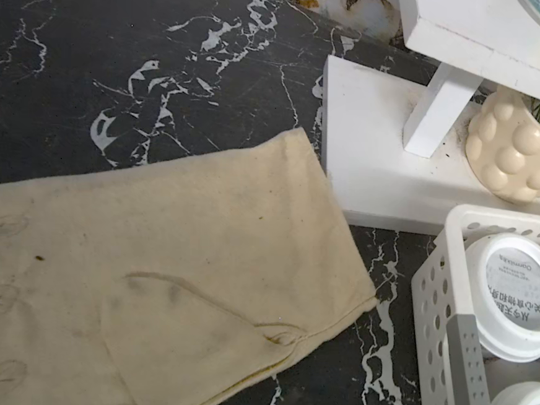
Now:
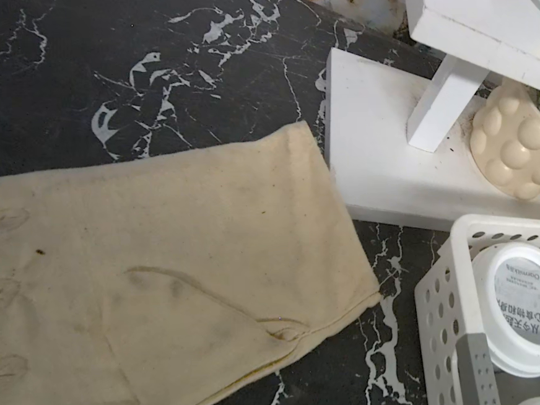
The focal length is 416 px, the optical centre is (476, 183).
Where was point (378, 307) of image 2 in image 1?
[374, 311]
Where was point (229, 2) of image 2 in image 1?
[227, 11]
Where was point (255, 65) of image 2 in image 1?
[252, 72]
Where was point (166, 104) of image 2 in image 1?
[165, 112]
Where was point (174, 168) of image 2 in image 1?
[172, 174]
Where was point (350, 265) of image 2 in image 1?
[347, 270]
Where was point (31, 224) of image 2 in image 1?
[31, 230]
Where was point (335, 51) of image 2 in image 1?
[332, 58]
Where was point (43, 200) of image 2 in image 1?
[42, 207]
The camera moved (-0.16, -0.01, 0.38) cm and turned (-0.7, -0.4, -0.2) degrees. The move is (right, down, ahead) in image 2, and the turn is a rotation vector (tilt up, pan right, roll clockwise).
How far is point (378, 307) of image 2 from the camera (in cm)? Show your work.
Same point in image 1: (374, 311)
Lens distortion: small, but non-square pixels can throw off triangulation
Depth by eye ≈ 26.6 cm
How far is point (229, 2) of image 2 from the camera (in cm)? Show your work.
Same point in image 1: (227, 11)
Lens distortion: small, but non-square pixels can throw off triangulation
Depth by eye ≈ 34.4 cm
